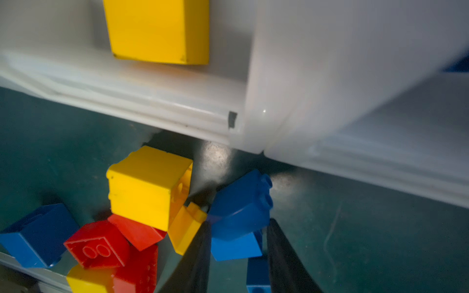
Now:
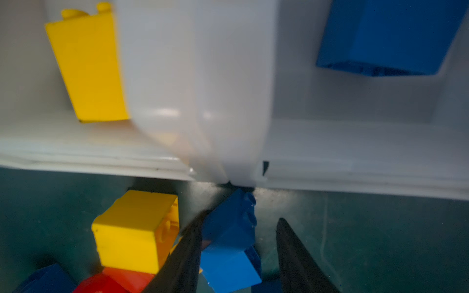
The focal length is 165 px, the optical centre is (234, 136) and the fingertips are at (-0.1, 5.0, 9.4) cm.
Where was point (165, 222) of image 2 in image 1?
[179, 184]
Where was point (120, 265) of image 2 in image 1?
[128, 215]
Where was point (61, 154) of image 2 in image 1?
[87, 89]
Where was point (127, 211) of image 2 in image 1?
[145, 165]
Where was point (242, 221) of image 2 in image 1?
[258, 202]
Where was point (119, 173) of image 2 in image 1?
[144, 122]
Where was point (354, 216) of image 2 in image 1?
[367, 215]
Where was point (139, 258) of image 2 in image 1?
[149, 212]
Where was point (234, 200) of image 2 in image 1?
[251, 179]
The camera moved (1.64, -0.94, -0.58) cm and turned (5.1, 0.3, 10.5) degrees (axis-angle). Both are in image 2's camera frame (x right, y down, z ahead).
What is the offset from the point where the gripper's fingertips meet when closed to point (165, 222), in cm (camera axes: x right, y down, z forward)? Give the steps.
Match in image 1: (179, 184)
Lens distortion: small
With the camera's turn undone = (179, 184) rotated by (-5.1, -0.3, -10.5) degrees = (188, 210)
Shift in x = 188 - 165 = 23 px
Pixels from centre = 188 - 234 = -46 px
Depth = (focal length * move right - pixels from centre * move ahead) / shift = (165 * 1.64 - (-46) * (-0.58)) / 23 = (270.6 - 26.68) / 23 = 243.92 / 23 = 10.6 cm
Right of the camera ≈ -4.4 cm
Down from the camera ≈ 5.2 cm
Offset = (right, down, depth) - fingertips = (-4.4, 5.2, 10.6) - (-0.1, 5.0, 9.4) = (-4.3, 0.2, 1.2) cm
Between the fingers? maybe
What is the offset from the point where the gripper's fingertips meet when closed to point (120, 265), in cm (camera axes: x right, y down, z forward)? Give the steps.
Match in image 1: (128, 215)
Lens distortion: small
With the camera's turn undone = (128, 215) rotated by (-5.1, -0.3, -10.5) degrees = (139, 254)
Shift in x = 139 - 120 = 19 px
Pixels from centre = 139 - 234 = -95 px
Depth = (focal length * move right - pixels from centre * move ahead) / shift = (165 * 1.64 - (-95) * (-0.58)) / 19 = (270.6 - 55.1) / 19 = 215.5 / 19 = 11.3 cm
Right of the camera ≈ -7.8 cm
Down from the camera ≈ 8.2 cm
Offset = (right, down, depth) - fingertips = (-7.8, 8.2, 11.3) - (-0.1, 5.0, 9.4) = (-7.7, 3.2, 1.9) cm
Between the fingers? no
